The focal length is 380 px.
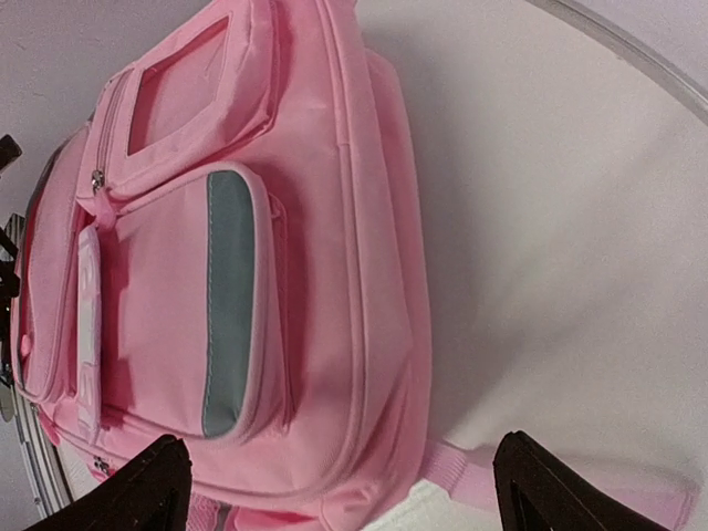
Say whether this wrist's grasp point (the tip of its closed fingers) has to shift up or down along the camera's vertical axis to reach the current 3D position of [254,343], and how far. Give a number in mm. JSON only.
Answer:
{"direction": "up", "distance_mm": 25}

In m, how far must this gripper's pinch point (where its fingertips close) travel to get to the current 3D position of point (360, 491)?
0.054

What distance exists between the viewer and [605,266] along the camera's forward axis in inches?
7.48

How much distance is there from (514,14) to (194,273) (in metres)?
0.322

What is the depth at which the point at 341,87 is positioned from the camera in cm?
14.8

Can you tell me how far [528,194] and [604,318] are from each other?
0.090 metres

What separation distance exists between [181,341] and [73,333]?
123mm

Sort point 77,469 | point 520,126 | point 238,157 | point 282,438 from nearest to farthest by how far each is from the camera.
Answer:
point 282,438 → point 238,157 → point 520,126 → point 77,469

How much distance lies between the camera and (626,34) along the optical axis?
0.214 meters

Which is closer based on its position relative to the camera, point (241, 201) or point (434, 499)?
point (241, 201)

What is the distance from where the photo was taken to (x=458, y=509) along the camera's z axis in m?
0.185

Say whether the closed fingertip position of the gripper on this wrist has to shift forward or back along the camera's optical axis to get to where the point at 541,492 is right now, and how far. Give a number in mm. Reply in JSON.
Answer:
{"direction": "back", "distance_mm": 26}

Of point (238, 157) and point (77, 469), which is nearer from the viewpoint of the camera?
point (238, 157)

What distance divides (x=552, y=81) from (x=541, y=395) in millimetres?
218

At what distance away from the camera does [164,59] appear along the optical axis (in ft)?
0.646

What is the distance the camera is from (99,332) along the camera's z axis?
6.56 inches

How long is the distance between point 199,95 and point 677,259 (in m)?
0.290

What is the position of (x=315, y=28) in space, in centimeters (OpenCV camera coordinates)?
(-1.5, -11.6, 16.0)

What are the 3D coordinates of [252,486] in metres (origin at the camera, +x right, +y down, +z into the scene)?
(-0.038, 0.090, 0.135)

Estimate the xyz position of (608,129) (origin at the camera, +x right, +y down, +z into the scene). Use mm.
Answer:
(180, -93, 206)

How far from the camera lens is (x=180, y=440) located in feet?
0.310

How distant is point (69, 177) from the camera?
22.5 centimetres

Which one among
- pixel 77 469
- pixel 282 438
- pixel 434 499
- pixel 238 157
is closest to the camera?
pixel 282 438

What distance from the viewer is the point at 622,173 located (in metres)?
0.197

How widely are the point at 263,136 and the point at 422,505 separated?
0.218 metres

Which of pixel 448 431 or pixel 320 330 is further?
pixel 448 431

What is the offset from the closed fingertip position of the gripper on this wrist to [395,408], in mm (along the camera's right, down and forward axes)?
(17, 3, 45)
